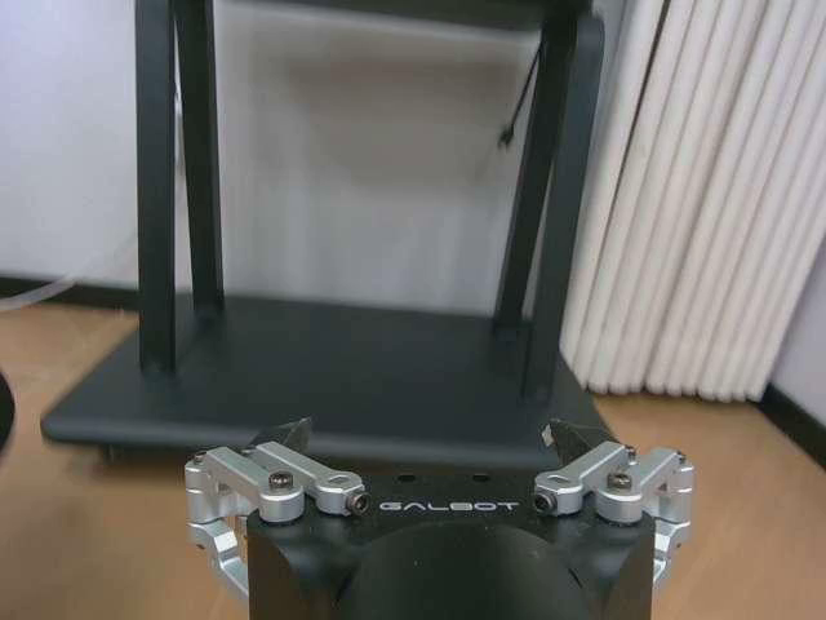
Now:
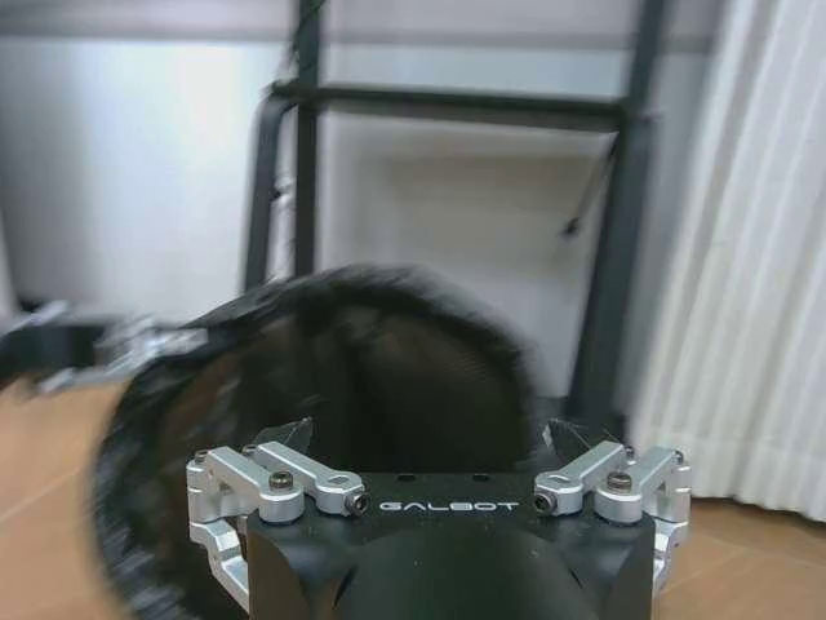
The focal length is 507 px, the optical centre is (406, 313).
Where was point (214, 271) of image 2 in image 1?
[73, 203]
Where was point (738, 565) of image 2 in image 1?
[660, 442]
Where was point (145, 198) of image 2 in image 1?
out of view
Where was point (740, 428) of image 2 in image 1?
[653, 323]
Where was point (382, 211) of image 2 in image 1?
[287, 122]
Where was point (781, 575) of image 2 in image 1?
[691, 444]
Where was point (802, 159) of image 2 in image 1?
[716, 64]
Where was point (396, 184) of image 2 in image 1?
[302, 90]
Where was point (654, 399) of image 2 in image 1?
[583, 305]
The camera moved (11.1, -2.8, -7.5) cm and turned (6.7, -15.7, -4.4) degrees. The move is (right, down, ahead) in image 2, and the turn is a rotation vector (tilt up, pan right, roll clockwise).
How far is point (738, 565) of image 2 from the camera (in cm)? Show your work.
Match in image 1: (660, 442)
Lens distortion: small
Without the rotation = (660, 442) rotated by (-6.7, 15.7, 4.4) degrees = (869, 574)
Parallax in x = 869 − 738 = 131 px
Pixels from centre = 869 − 406 = 463 px
Depth = (focal length × move right − pixels from centre × move ahead) ÷ parallax = (507 × 11.1 − 463 × (-7.5)) ÷ 131 = (5627.7 − (-3472.5)) ÷ 131 = 9100.2 ÷ 131 = 69.5 cm
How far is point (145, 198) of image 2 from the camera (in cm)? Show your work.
Match in image 1: out of view, so can't triangulate
Estimated depth ≈ 116.2 cm
